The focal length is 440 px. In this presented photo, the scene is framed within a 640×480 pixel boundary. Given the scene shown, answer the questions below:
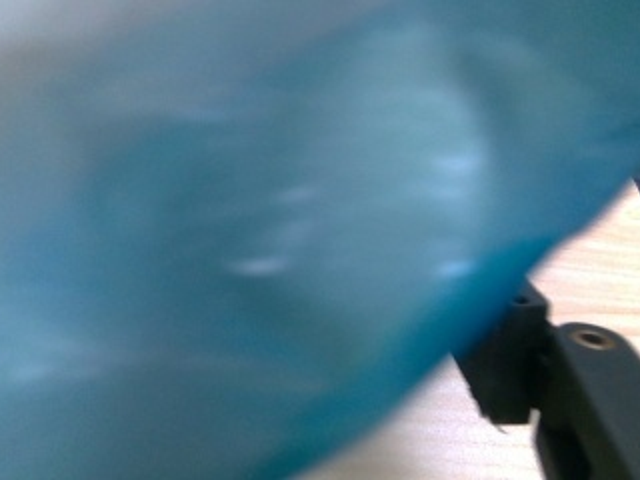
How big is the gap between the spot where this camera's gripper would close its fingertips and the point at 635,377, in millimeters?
62

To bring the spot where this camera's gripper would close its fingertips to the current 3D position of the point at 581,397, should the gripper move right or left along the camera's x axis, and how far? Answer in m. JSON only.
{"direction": "right", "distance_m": 0.028}

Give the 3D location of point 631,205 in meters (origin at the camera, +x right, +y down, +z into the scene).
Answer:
(0.153, -0.017, 0.210)

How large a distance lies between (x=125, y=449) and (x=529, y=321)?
0.13 meters

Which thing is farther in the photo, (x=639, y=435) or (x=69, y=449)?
(x=69, y=449)

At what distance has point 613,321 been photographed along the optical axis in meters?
0.17

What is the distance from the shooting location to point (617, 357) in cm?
6.9

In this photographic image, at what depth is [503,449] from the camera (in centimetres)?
14.8

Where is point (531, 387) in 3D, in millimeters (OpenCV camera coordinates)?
(39, 27, 80)

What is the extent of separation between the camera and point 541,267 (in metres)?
0.19

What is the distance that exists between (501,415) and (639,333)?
5.05 inches

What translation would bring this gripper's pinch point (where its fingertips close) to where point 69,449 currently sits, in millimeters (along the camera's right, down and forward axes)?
(-89, 59, 24)

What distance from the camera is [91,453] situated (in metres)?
0.14

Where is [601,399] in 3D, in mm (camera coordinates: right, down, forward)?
(40, 22, 60)

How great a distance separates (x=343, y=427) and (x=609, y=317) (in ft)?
0.39

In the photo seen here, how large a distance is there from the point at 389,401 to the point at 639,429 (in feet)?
0.38

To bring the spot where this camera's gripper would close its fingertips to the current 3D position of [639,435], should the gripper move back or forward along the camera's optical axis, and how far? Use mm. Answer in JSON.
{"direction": "back", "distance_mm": 58}

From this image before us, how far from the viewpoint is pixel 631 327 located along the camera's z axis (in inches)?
6.76

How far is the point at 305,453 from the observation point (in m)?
0.14

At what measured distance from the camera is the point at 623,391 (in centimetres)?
6.2

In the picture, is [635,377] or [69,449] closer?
[635,377]

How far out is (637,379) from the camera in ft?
0.21

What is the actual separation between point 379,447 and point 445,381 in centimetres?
3.5

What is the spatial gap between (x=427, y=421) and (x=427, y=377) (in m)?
0.02
